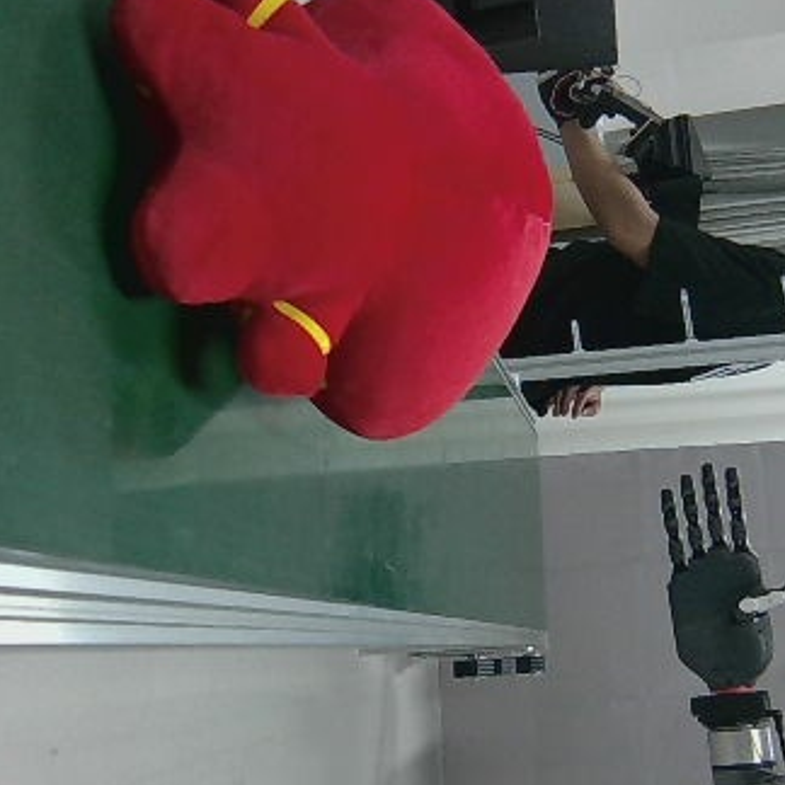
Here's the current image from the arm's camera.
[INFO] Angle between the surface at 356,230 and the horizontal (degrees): 45
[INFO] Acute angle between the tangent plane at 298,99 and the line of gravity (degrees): 45
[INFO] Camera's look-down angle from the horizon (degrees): 12
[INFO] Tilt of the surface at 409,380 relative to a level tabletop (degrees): 65
